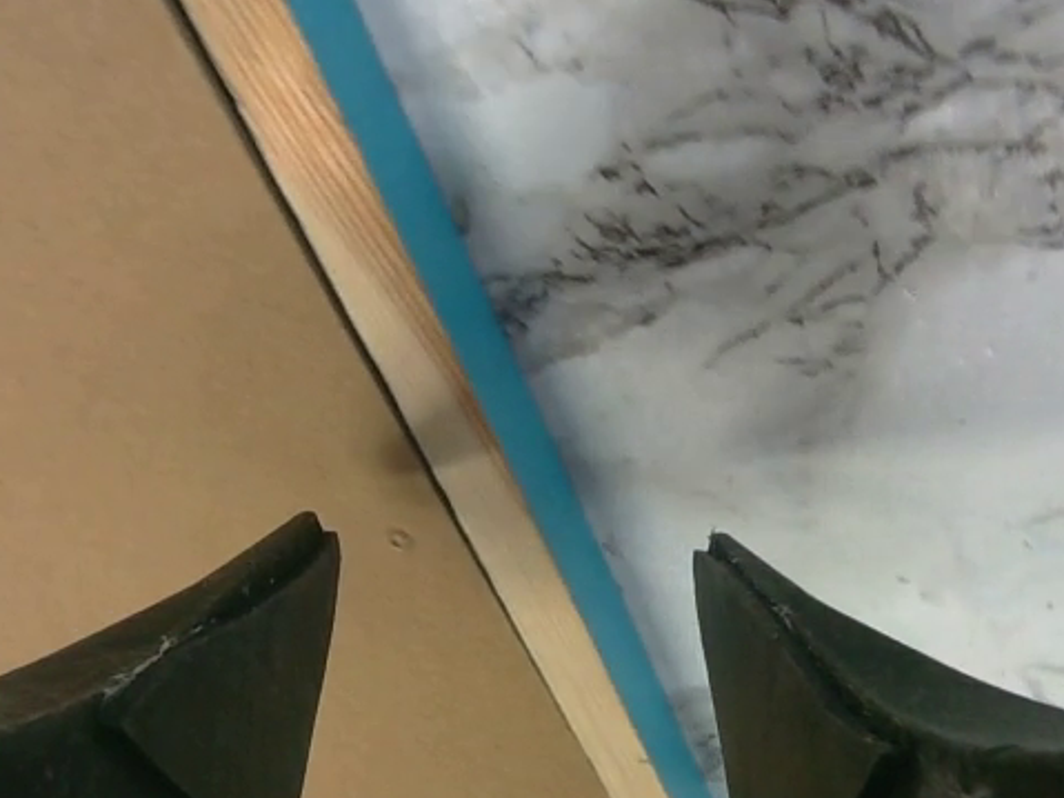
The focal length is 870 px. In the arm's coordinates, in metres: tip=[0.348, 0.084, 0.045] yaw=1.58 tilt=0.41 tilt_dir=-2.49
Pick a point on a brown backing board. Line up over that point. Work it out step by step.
Brown backing board: at (98, 370)
Spot straight below the gripper: (537, 504)
Gap right in the picture ~ -0.087 m
Gap up in the picture ~ 0.021 m
Picture right, in the arm's axes = (cos(yaw), sin(yaw)) = (cos(1.58), sin(1.58)) = (-0.009, 1.000)
Picture up, in the arm's axes = (-sin(yaw), cos(yaw)) = (-1.000, -0.009)
Move = gap right * picture right + gap up * picture up = -0.087 * (-0.009, 1.000) + 0.021 * (-1.000, -0.009) = (-0.020, -0.087) m
Target = tip + move = (0.348, 0.084) + (-0.020, -0.087) = (0.328, -0.003) m
Length of the move = sqrt((-0.020)**2 + (-0.087)**2) = 0.089 m
Lined up to begin with (within 0.02 m)? 0.089 >= 0.02, so no
